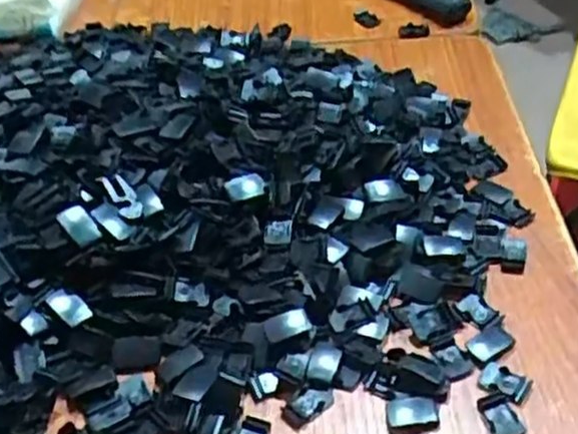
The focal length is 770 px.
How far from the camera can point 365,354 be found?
1.036 feet

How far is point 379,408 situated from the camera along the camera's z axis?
30.6 cm

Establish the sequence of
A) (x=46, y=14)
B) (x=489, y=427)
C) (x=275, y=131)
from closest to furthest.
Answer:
(x=489, y=427) → (x=275, y=131) → (x=46, y=14)

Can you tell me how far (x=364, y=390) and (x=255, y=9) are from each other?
348 mm

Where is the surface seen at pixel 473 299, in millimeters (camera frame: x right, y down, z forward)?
(83, 37, 338)

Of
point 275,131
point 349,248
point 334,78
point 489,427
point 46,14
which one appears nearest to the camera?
point 489,427

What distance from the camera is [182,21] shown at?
21.86 inches

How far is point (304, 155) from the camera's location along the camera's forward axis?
0.388 meters

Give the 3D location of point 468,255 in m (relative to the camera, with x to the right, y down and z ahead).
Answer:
(0.085, 0.018, 0.359)

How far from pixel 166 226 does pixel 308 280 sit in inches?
2.76

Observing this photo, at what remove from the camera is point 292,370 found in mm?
317

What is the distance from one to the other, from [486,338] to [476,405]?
0.034 meters

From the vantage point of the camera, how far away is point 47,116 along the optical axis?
401 millimetres

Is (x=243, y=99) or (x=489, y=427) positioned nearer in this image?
(x=489, y=427)

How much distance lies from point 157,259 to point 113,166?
0.055 metres

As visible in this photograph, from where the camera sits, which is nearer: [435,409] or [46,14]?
[435,409]

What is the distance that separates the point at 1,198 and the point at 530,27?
1.688m

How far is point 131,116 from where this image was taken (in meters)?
0.403

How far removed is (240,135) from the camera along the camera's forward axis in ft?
1.289

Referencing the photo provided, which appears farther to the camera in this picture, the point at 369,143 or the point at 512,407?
the point at 369,143

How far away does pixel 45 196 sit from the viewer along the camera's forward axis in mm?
356

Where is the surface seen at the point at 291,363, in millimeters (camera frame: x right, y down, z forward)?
(1, 61, 318)

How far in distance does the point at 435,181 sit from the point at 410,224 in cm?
3.4
